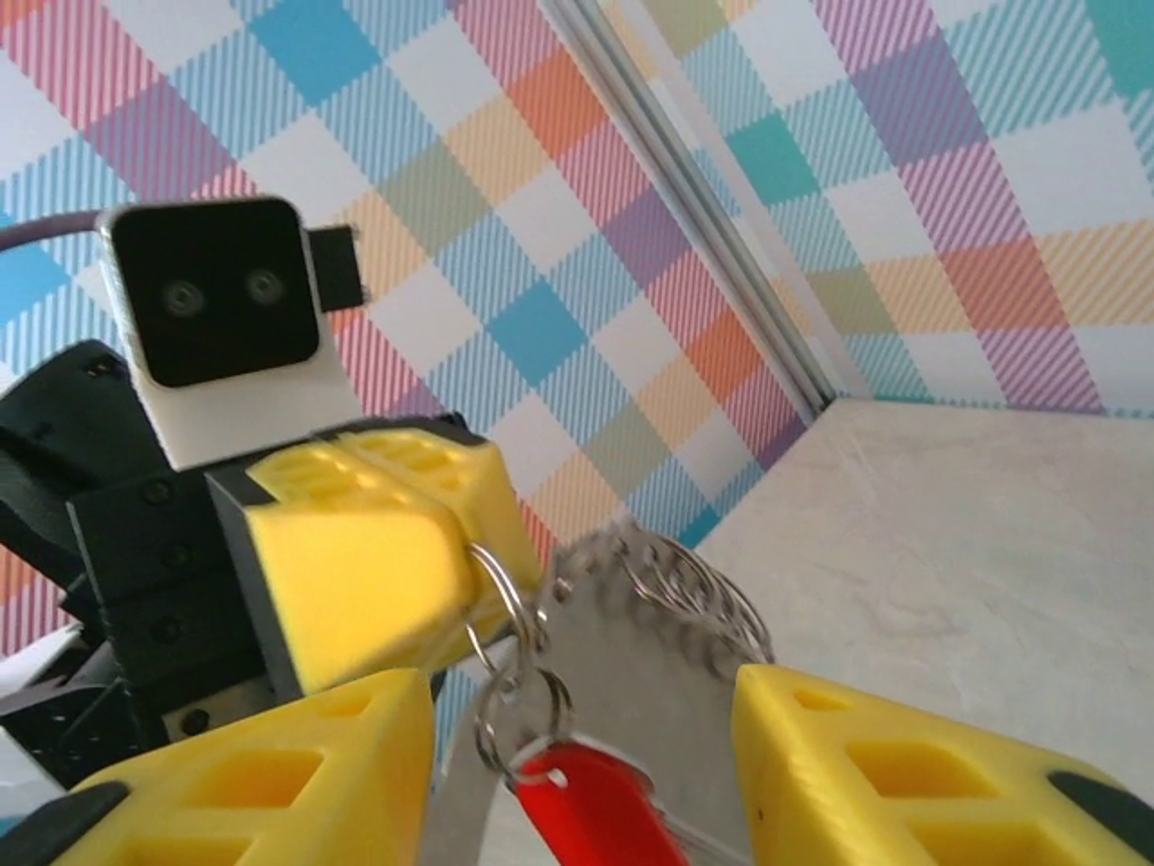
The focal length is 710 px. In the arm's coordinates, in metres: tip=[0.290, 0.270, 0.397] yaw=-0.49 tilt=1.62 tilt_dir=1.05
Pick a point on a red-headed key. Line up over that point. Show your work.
Red-headed key: at (563, 789)
Going straight down, the gripper lands: below the image
Gap right in the image ≈ -0.017 m
Gap up in the image ≈ 0.009 m
Image right, in the arm's axes = (cos(yaw), sin(yaw)) = (cos(-0.49), sin(-0.49)) = (0.882, -0.471)
Image up, in the arm's axes = (-sin(yaw), cos(yaw)) = (0.471, 0.882)
Move = gap right × image right + gap up × image up = -0.017 × (0.882, -0.471) + 0.009 × (0.471, 0.882) = (-0.011, 0.016) m
Goal = tip + move = (0.290, 0.270) + (-0.011, 0.016) = (0.279, 0.286) m
Distance to move = √((-0.011)² + 0.016²) = 0.019 m
Lined up to begin with (within 0.02 m)? 0.019 < 0.02, so yes
